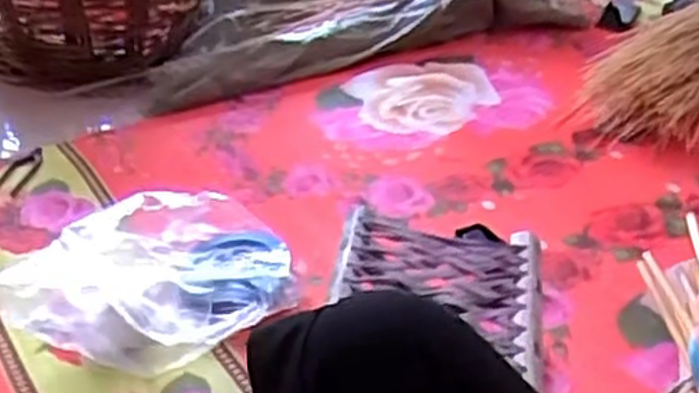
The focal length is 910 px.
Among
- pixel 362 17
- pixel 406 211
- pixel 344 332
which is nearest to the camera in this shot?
pixel 344 332

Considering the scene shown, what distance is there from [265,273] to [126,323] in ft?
0.627

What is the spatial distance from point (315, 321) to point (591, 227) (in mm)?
935

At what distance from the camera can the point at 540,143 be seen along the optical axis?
5.121 ft

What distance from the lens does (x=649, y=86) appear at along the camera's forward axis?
5.165 feet

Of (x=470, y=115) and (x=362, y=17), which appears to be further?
(x=362, y=17)

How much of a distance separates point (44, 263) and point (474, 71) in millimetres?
974

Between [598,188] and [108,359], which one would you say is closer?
[108,359]

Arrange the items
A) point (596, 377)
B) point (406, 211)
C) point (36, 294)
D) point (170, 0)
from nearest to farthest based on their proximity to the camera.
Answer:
point (36, 294), point (596, 377), point (406, 211), point (170, 0)

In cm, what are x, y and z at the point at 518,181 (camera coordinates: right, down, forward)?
(26.4, -2.4, 145.5)

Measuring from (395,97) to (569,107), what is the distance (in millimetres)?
308

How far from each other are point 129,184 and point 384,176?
39.6cm

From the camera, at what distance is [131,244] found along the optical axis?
1.153 meters

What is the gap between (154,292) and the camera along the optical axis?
1.082m

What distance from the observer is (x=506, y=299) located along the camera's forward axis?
0.976 m

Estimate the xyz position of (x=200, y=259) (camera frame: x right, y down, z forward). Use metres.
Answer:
(-0.192, 0.081, 1.165)

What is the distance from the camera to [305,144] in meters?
1.489

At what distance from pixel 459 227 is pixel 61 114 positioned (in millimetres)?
737

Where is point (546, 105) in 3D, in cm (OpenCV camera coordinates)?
(35.2, -16.4, 166.0)

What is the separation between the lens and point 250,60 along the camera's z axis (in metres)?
1.635

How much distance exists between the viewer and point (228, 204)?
4.045 feet

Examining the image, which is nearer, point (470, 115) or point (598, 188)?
point (598, 188)

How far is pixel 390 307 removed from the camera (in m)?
0.531
